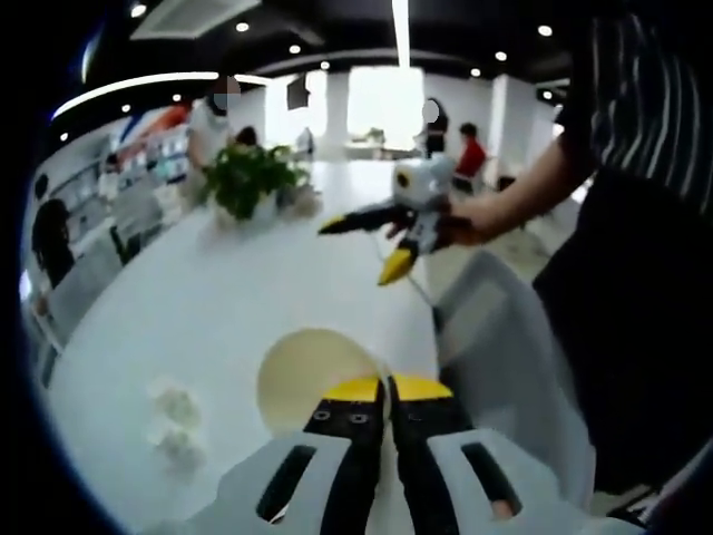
(1) Does pixel (x=220, y=338) lie beyond 16 cm of the camera? Return a boolean.
Solution: true
(2) Does the potted plant @ (x=253, y=178) lie beyond 30 cm of the camera? Return a boolean.
Solution: true
(3) Does pixel (x=447, y=75) lie beyond 650 cm of the camera? Return a boolean.
Solution: false
(4) Does the white table @ (x=223, y=307) lie beyond 100 cm of the camera? Return a boolean.
Solution: false
(5) Does pixel (x=237, y=169) lie beyond 30 cm of the camera? Return a boolean.
Solution: true
(6) Does pixel (x=500, y=340) lie beyond 20 cm of the camera? Return a boolean.
Solution: true
(7) Camera distance of pixel (x=489, y=85)? (Unit: centimetres)
Solution: 364.4
(8) Q: distance between the white table @ (x=223, y=307) and the potted plant @ (x=253, y=178)? (Unit: centimetres)
Solution: 41.4
